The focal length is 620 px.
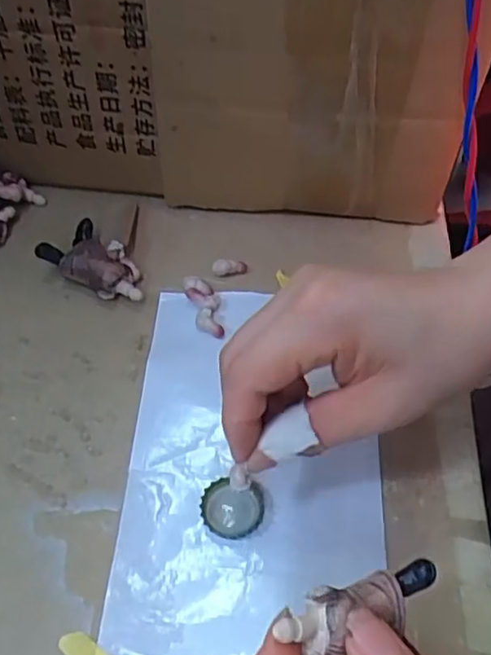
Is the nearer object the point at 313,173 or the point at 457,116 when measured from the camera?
the point at 457,116

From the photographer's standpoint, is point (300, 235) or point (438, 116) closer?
point (438, 116)

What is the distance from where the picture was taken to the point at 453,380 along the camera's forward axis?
234 millimetres

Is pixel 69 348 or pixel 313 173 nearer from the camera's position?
pixel 69 348

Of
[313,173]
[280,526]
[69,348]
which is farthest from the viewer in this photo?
[313,173]

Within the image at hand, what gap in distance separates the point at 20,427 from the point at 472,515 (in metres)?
0.224

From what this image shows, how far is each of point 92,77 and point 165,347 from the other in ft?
0.507

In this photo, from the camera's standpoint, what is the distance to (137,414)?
1.024 ft

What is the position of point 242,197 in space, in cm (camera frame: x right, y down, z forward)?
(-0.2, -8.3, 39.6)

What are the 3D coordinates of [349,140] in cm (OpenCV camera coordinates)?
(6.1, -10.9, 36.3)

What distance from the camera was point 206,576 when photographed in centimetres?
26.6

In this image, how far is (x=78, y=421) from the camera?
0.311 m

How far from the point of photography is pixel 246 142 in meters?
0.361

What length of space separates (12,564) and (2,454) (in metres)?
0.054

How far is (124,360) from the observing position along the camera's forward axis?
13.13 inches

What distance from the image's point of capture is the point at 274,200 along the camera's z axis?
0.398 m

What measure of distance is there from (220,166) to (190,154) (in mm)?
19

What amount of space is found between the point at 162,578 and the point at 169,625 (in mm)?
19

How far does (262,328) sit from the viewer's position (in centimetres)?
24.2

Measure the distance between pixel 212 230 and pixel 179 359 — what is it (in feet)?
0.333

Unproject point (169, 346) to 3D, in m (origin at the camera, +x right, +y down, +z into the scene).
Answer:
(-0.041, 0.010, 0.338)

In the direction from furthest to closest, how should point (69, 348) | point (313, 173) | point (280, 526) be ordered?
1. point (313, 173)
2. point (69, 348)
3. point (280, 526)

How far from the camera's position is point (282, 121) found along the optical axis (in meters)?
0.352
